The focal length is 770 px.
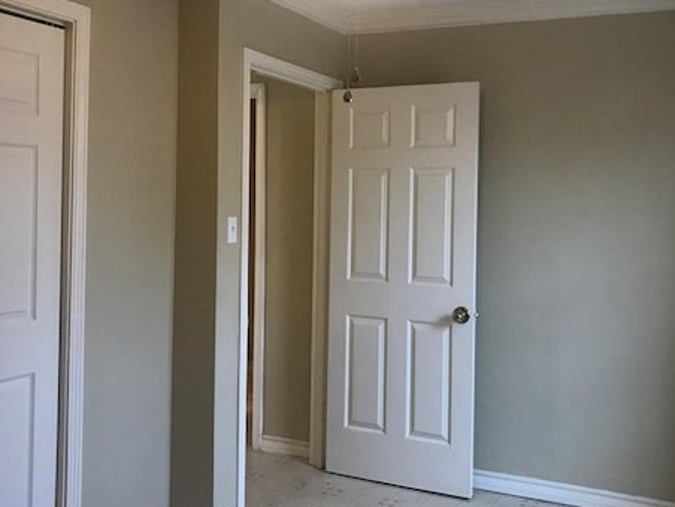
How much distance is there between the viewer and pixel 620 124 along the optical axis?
135 inches

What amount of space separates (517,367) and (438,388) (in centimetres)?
40

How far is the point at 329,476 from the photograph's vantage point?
13.0ft

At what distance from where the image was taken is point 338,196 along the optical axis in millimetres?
3890

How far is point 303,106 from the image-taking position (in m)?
4.15

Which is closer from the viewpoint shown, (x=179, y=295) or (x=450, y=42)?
(x=179, y=295)

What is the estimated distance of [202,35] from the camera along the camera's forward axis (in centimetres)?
309

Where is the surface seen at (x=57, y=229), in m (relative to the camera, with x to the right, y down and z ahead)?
(-0.97, -0.08, 2.70)

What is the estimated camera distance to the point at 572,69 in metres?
3.50

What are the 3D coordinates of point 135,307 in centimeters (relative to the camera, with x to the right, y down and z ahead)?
(-79, 21, 302)

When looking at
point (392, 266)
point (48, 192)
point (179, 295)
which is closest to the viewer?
point (48, 192)

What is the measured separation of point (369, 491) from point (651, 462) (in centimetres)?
132

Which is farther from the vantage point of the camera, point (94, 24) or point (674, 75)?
point (674, 75)

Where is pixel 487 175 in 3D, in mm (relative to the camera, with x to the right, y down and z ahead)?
(738, -382, 3720)

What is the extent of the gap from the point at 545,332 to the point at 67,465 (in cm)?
215

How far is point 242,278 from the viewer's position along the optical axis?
10.7ft

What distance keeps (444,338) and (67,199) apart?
185cm

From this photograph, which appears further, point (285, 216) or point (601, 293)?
point (285, 216)

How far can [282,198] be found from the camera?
168 inches

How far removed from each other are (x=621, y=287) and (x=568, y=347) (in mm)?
379

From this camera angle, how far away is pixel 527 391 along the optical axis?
369 cm

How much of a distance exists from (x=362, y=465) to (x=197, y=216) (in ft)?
5.28

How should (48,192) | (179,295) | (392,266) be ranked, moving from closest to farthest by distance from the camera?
(48,192)
(179,295)
(392,266)
